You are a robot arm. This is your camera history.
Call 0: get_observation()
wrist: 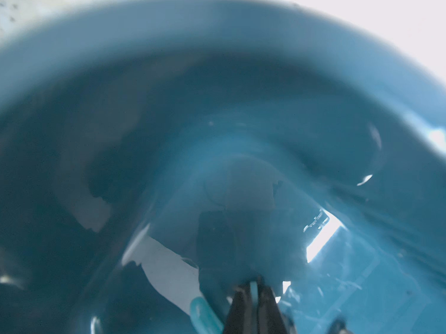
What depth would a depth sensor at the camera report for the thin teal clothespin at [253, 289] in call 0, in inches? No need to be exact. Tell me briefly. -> About 4 inches.
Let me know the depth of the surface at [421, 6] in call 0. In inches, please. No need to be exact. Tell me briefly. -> The depth is 3 inches.
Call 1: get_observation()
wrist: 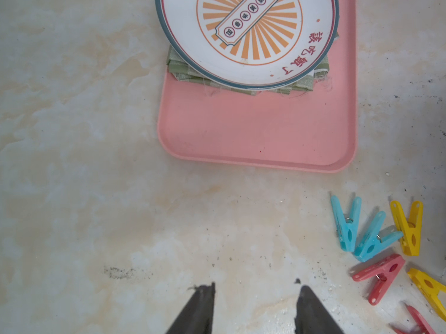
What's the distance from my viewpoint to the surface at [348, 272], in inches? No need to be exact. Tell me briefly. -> 7 inches, roughly.
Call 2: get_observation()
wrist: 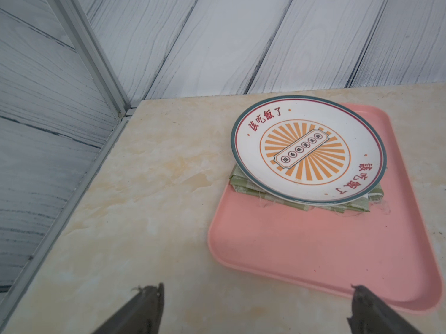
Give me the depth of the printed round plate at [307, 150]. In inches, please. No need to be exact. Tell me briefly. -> 10 inches, roughly.
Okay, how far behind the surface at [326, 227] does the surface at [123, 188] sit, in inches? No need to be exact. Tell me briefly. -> Just about 3 inches.
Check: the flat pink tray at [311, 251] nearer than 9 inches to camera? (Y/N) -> Y
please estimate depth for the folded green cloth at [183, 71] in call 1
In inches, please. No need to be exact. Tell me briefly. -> That's 9 inches.
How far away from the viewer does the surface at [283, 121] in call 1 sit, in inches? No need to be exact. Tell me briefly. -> That's 9 inches.
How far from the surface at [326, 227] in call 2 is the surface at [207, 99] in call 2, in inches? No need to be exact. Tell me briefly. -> About 13 inches, straight-line.
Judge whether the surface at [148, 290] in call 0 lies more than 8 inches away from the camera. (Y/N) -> N
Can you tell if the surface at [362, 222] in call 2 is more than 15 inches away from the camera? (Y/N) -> N
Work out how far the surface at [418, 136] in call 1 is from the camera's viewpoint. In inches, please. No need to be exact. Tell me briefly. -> Roughly 8 inches.
